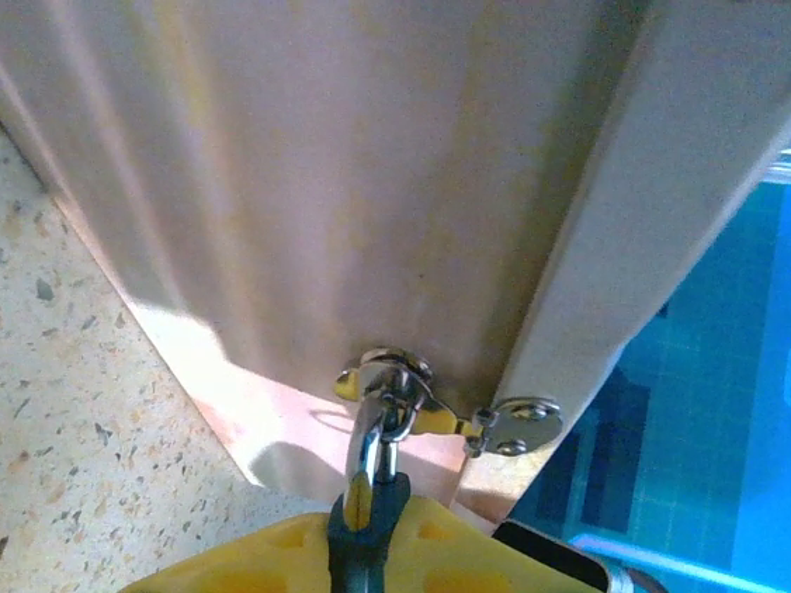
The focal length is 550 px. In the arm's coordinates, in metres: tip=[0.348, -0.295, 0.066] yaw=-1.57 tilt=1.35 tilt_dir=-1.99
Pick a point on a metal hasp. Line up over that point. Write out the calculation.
Metal hasp: at (514, 427)
Spot straight below the gripper: (77, 464)
Gap right in the picture ≈ 0.019 m
Gap up in the picture ≈ 0.015 m
Picture right, in the arm's axes = (cos(yaw), sin(yaw)) = (cos(-1.57), sin(-1.57)) = (0.001, -1.000)
Picture up, in the arm's axes = (-sin(yaw), cos(yaw)) = (1.000, 0.001)
Move = gap right × picture right + gap up × picture up = 0.019 × (0.001, -1.000) + 0.015 × (1.000, 0.001) = (0.015, -0.019) m
New position = tip + move = (0.348, -0.295) + (0.015, -0.019) = (0.363, -0.314) m
Distance to move = √(0.015² + (-0.019)²) = 0.024 m
Lined up to begin with (within 0.02 m)? 0.024 ≥ 0.02, so no
